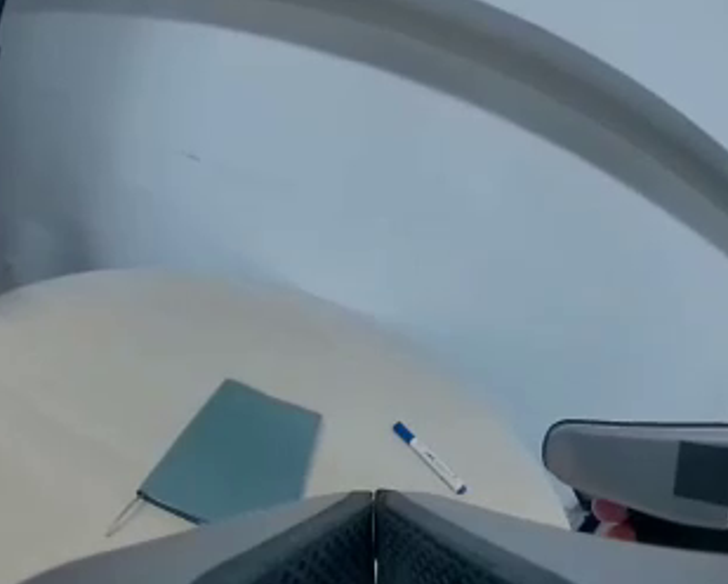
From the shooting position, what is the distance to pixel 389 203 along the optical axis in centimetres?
88.9

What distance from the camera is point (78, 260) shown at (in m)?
1.06

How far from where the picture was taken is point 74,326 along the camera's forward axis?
1.650ft

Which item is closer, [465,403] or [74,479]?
[74,479]

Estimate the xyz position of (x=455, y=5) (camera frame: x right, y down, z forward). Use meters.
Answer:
(0.187, -0.611, 0.637)

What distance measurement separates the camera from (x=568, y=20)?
0.56 meters

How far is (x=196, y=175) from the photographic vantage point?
0.93 m

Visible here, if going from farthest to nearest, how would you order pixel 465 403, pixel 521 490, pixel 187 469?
pixel 465 403
pixel 521 490
pixel 187 469

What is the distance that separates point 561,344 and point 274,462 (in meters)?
0.86

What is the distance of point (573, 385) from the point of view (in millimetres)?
962

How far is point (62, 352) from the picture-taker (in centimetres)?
44.2

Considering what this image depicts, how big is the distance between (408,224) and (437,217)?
0.07 meters

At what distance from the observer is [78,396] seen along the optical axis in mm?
385

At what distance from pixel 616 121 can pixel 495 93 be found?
1.058ft

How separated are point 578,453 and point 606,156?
0.95m

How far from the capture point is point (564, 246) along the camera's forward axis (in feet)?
2.81

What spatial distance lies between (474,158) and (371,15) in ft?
1.44

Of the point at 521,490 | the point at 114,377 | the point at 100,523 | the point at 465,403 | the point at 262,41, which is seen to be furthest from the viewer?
the point at 262,41

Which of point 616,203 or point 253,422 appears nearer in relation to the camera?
point 253,422

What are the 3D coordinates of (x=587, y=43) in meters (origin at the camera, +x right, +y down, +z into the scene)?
(0.442, -0.513, 0.572)

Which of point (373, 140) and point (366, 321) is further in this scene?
point (366, 321)

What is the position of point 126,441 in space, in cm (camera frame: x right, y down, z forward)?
(-28.5, 17.3, 35.8)

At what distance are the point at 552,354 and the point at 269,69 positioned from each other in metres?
1.09
